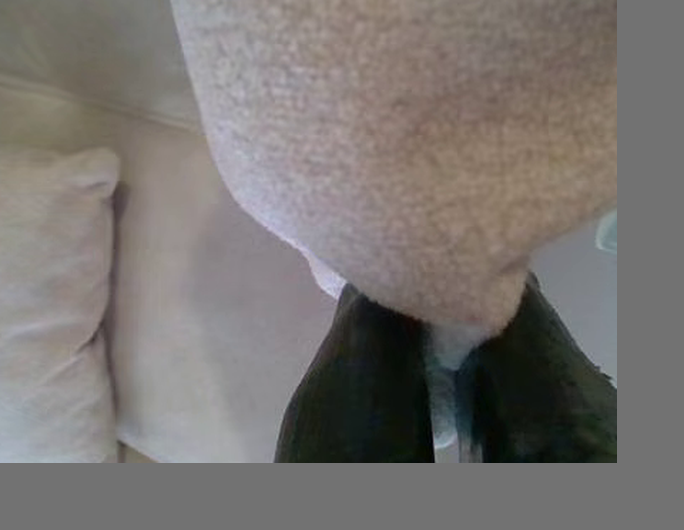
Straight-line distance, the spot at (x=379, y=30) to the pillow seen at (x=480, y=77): 1 cm.
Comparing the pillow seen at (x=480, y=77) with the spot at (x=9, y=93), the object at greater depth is the spot at (x=9, y=93).
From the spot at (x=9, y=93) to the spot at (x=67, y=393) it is 25 cm.
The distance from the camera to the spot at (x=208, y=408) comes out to 45 cm.
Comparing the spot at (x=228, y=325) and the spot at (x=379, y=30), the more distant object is the spot at (x=228, y=325).
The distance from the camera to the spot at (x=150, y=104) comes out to 42 cm.
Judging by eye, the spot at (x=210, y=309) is 43 cm from the camera.
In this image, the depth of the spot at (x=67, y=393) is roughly 43 cm.
